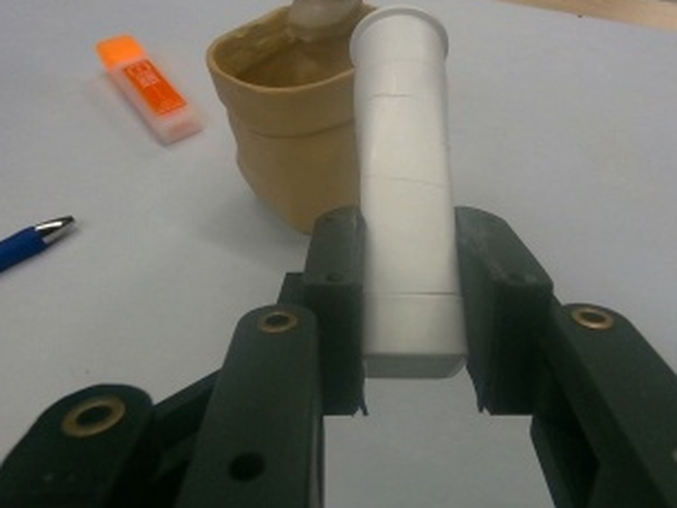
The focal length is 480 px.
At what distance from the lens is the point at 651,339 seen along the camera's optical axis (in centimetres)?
17.3

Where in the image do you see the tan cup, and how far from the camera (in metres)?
(286, 108), 0.168 metres

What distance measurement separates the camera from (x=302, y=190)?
198mm

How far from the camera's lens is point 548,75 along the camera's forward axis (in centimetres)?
29.4

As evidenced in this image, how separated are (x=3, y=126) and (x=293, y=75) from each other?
0.205 m

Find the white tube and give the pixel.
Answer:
(407, 185)

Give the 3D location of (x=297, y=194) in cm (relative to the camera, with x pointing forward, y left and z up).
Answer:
(20.0, 1.6, 2.5)

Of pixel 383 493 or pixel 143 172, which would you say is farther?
pixel 143 172

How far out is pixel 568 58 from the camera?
306 millimetres

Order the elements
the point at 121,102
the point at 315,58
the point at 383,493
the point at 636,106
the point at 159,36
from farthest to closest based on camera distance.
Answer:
the point at 159,36 → the point at 121,102 → the point at 636,106 → the point at 315,58 → the point at 383,493

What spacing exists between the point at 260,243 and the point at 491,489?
139 mm

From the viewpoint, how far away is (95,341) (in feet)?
0.650

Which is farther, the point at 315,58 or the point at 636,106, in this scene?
the point at 636,106

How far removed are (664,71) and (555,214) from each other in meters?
0.158

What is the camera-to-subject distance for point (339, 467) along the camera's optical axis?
156 mm

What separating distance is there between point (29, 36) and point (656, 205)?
0.460m

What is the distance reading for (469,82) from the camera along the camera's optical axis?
11.69 inches

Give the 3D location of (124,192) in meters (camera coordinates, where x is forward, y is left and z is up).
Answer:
(0.258, 0.111, 0.032)

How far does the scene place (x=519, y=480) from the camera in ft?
0.483
